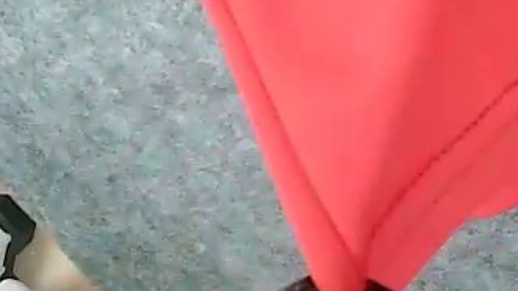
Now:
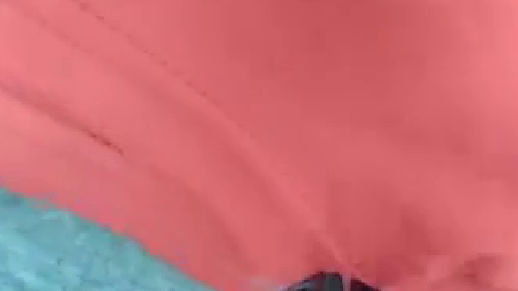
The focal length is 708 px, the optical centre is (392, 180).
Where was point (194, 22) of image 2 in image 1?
out of view
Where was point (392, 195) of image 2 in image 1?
out of view
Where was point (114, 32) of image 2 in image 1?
out of view
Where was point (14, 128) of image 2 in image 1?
out of view
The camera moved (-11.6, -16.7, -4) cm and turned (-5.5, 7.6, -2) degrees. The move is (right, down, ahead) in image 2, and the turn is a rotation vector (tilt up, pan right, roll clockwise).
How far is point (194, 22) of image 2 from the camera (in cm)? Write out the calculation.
Same point in image 1: out of view, so can't triangulate
Depth by eye ≈ 12.1 cm
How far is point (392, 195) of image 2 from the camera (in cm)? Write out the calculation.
Same point in image 1: out of view, so can't triangulate
Depth by eye ≈ 13.9 cm
